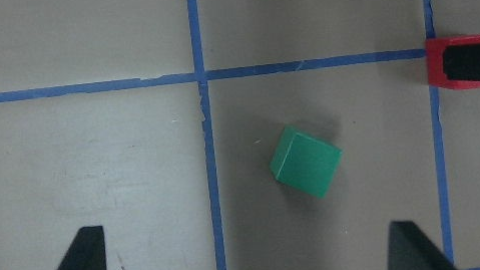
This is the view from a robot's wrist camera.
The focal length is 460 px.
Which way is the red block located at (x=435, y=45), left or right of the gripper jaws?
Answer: I'd say right.
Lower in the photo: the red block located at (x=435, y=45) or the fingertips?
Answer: The fingertips are lower in the photo.
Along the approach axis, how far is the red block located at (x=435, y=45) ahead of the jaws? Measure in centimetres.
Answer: About 31.3 centimetres along the axis.
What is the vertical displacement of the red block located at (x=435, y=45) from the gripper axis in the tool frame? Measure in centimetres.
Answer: Around 4.4 centimetres up, I think.
